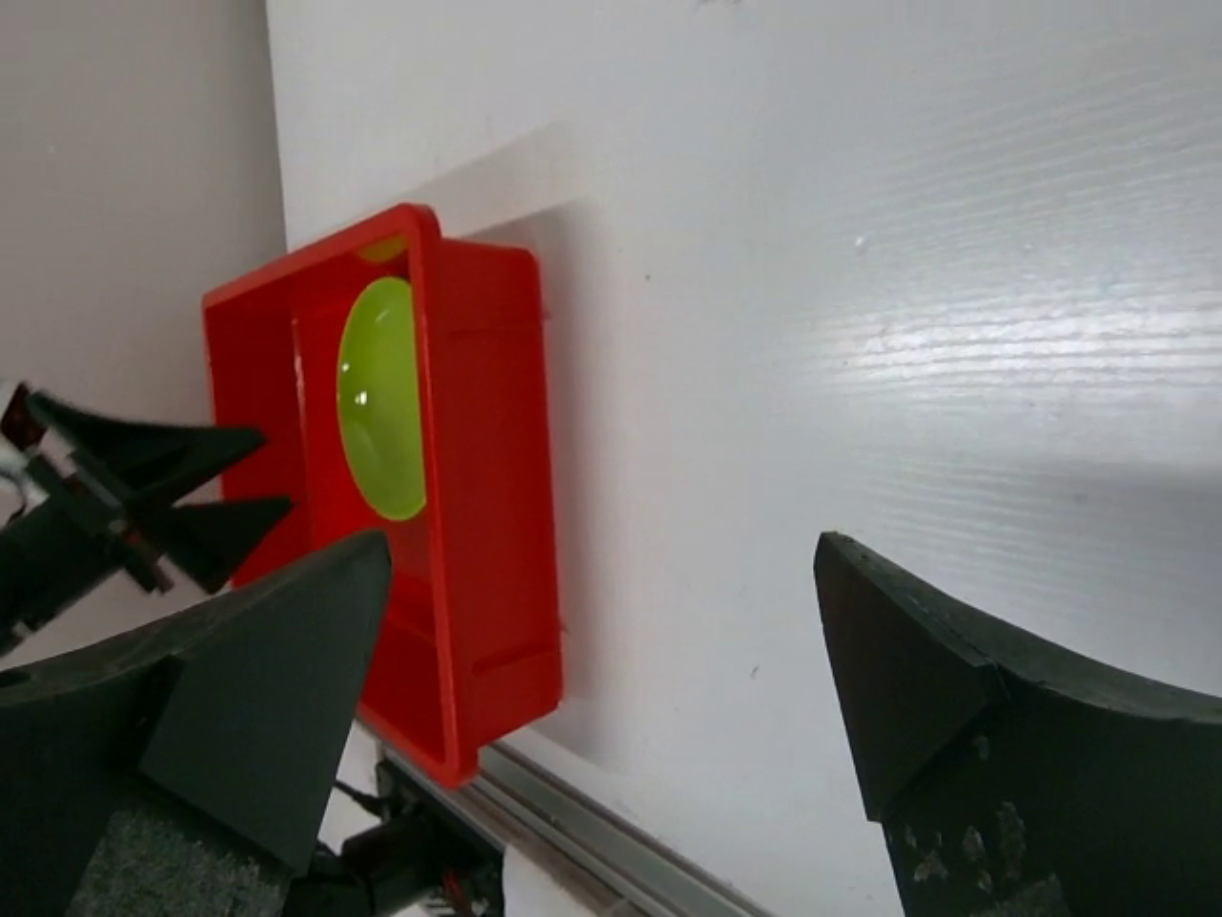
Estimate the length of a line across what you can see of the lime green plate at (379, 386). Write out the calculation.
Real span ≈ 14.8 cm
Edge pixels: (371, 284), (386, 518)
Span in pixels = √((386 − 371)² + (518 − 284)²) = 234 px
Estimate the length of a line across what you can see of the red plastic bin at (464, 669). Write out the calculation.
Real span ≈ 28.5 cm
Edge pixels: (365, 219), (409, 753)
Span in pixels = √((409 − 365)² + (753 − 219)²) = 536 px
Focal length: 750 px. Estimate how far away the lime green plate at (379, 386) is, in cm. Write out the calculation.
Distance from the camera = focal length × real span ÷ span in pixels = 750 × 14.8 ÷ 234 = 47.4 cm
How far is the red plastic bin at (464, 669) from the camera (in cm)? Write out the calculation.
Distance from the camera = focal length × real span ÷ span in pixels = 750 × 28.5 ÷ 536 = 39.9 cm
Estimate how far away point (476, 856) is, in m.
0.52
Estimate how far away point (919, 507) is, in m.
0.25
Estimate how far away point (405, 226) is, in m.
0.35
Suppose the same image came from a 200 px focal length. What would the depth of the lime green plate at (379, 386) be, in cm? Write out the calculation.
Distance from the camera = focal length × real span ÷ span in pixels = 200 × 14.8 ÷ 234 = 12.6 cm
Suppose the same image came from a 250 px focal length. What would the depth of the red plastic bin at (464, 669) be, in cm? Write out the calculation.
Distance from the camera = focal length × real span ÷ span in pixels = 250 × 28.5 ÷ 536 = 13.3 cm
